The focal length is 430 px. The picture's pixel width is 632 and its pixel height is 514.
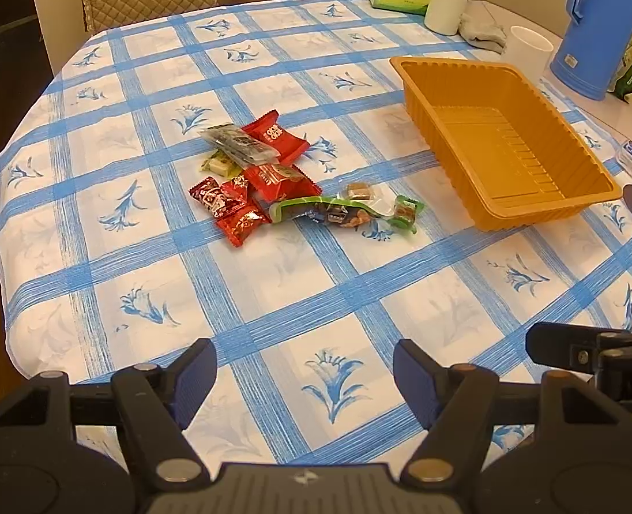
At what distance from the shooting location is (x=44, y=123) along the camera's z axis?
0.47 m

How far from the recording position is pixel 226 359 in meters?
0.33

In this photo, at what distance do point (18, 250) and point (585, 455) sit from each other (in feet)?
1.51

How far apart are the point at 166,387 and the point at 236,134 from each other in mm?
384

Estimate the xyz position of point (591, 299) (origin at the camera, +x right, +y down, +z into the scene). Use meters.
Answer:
(0.301, 0.049, 0.399)

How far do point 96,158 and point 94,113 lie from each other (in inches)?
3.69

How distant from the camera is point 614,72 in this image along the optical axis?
2.121 feet

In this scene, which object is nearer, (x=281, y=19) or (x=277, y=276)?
(x=277, y=276)

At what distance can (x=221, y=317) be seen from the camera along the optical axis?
0.35m

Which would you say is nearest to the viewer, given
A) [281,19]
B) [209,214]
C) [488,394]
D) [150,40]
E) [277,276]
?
[488,394]

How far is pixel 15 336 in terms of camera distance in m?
0.32

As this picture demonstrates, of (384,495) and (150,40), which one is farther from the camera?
(150,40)

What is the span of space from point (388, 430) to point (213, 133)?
33.6 centimetres

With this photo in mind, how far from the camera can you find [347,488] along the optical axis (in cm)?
5.8

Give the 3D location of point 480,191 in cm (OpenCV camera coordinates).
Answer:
(15.4, -6.0, 37.9)

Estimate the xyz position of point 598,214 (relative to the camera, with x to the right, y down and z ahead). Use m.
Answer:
(0.376, -0.052, 0.480)

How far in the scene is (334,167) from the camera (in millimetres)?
466

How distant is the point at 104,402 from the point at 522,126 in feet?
2.00

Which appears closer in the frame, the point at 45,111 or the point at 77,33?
the point at 45,111

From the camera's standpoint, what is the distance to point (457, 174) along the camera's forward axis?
1.460ft

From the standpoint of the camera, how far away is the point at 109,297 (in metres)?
0.35

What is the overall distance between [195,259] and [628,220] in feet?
1.84

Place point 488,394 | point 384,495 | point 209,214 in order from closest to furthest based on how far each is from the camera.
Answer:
point 384,495, point 488,394, point 209,214
